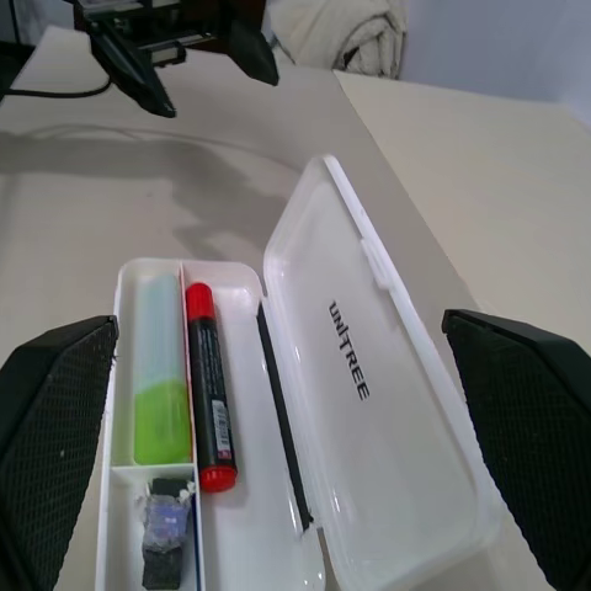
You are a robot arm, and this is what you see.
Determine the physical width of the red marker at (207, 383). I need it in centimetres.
I'd estimate 1.5 cm.

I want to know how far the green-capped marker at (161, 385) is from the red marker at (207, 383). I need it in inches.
I'd say 0.9 in.

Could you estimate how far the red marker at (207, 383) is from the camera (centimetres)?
23.3 cm or so.

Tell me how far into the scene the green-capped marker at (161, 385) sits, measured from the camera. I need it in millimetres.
Its depth is about 226 mm.

